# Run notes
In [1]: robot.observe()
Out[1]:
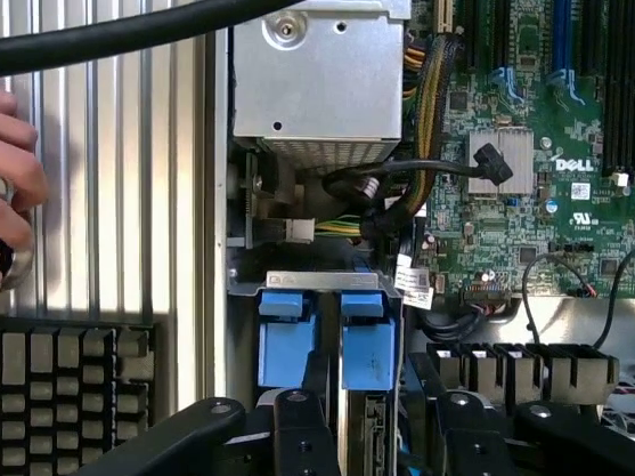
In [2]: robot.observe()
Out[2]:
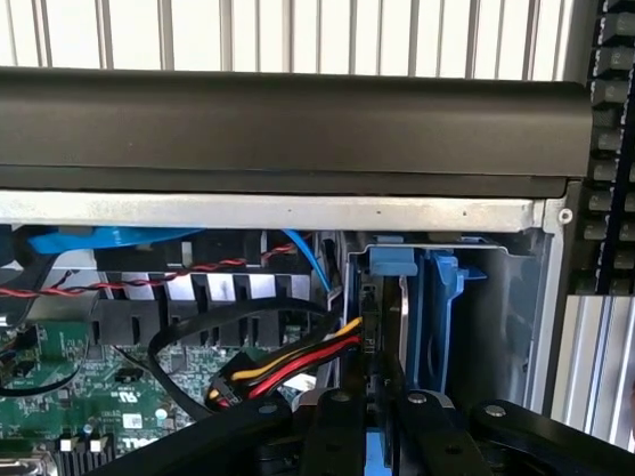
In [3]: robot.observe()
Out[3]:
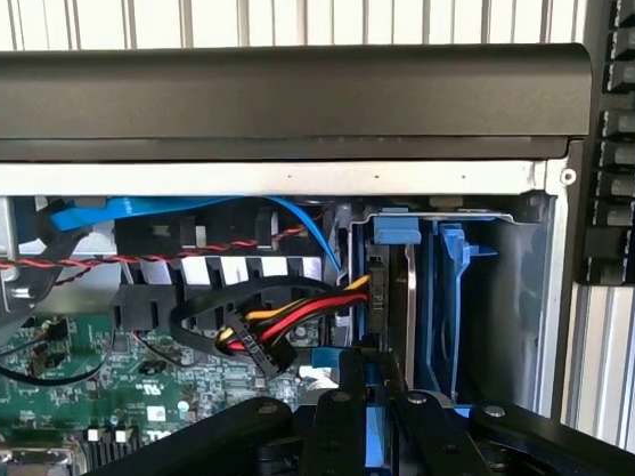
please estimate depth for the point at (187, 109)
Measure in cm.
14.7

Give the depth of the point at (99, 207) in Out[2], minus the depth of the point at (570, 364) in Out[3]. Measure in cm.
-18.5

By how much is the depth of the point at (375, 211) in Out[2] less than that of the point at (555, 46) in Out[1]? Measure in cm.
15.3

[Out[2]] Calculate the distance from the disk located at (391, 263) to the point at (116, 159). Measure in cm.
9.7

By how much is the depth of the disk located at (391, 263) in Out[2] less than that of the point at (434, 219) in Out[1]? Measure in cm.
15.5

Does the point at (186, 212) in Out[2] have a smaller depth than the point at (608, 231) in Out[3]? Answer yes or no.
Yes.

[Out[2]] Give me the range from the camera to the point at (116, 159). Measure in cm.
14.1

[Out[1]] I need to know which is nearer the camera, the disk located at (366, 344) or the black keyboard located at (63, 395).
disk

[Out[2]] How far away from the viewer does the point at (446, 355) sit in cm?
19.6

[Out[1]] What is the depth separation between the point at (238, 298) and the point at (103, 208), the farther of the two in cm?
17.2

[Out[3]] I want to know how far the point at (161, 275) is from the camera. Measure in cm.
23.7

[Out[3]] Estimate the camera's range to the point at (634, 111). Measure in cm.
26.7

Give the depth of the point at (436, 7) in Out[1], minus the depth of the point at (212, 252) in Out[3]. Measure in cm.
6.9

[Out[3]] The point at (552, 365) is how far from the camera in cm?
15.4

